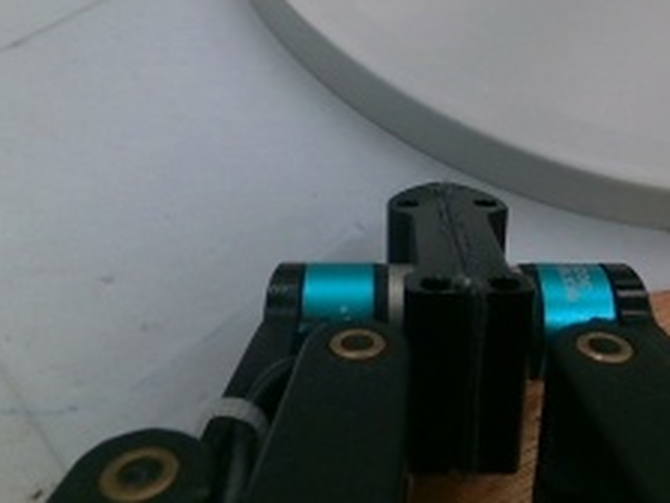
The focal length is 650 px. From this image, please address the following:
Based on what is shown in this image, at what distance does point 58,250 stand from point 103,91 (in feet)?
0.115

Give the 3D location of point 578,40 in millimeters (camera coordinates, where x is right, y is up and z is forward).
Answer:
(48, 42, 123)

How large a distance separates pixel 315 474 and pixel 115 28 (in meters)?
0.118

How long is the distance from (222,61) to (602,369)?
102 mm

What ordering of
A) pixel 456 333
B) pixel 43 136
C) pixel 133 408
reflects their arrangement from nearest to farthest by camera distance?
pixel 456 333 → pixel 133 408 → pixel 43 136

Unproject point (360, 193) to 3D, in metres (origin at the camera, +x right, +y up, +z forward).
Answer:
(0.005, 0.011, 0.120)

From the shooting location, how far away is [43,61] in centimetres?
13.3

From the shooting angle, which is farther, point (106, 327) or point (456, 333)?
point (106, 327)

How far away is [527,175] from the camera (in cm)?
11.6

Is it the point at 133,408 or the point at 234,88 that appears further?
the point at 234,88

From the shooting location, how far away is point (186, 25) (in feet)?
0.453

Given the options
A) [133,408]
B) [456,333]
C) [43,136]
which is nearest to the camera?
[456,333]

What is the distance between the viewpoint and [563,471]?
0.200 feet

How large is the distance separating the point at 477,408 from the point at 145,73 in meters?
0.097

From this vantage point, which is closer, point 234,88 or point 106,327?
point 106,327

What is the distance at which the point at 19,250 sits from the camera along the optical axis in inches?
4.49

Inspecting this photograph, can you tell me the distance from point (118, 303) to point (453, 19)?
0.268 ft

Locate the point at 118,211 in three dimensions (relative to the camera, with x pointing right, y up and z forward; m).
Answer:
(-0.038, 0.007, 0.118)

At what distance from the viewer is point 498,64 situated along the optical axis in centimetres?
12.0

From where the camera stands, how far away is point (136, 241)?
115 mm

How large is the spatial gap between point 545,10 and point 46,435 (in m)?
0.117

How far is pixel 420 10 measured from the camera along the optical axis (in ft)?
0.412

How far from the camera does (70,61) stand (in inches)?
5.23
